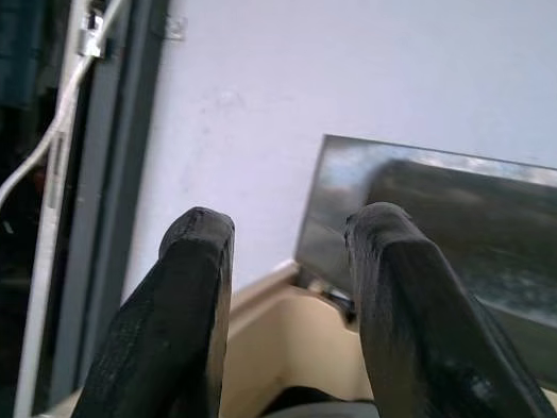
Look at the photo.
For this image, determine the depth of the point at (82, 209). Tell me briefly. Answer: Looks like 70.7 cm.
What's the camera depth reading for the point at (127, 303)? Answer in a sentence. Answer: I'd say 6.6 cm.
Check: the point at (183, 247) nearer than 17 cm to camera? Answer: yes
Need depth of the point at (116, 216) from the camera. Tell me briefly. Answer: 70.0 cm or so.
